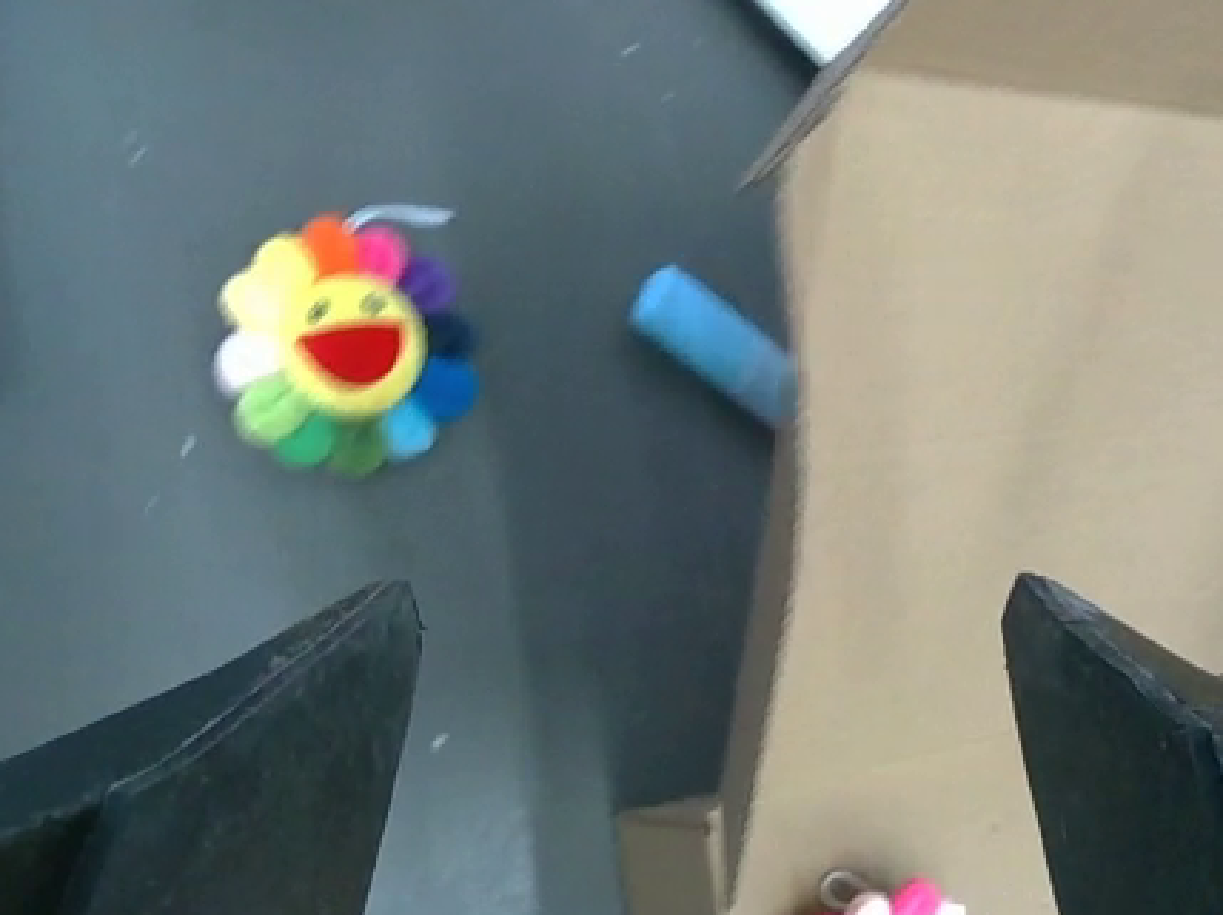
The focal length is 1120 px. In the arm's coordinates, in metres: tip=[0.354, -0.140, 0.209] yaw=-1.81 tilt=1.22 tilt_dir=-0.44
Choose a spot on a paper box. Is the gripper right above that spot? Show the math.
Paper box: at (1141, 320)
Going straight down, the gripper lands at: (388, 707)
Gap right in the picture ≈ 0.161 m
Gap up in the picture ≈ 0.099 m
Picture right, in the arm's axes = (cos(yaw), sin(yaw)) = (cos(-1.81), sin(-1.81)) = (-0.237, -0.972)
Picture up, in the arm's axes = (-sin(yaw), cos(yaw)) = (0.972, -0.237)
Move = gap right × picture right + gap up × picture up = 0.161 × (-0.237, -0.972) + 0.099 × (0.972, -0.237) = (0.058, -0.180) m
Target = tip + move = (0.354, -0.140) + (0.058, -0.180) = (0.412, -0.320) m
Distance to move = √(0.058² + (-0.180)²) = 0.189 m
Lined up (within 0.02 m)? 0.189 ≥ 0.02, so no
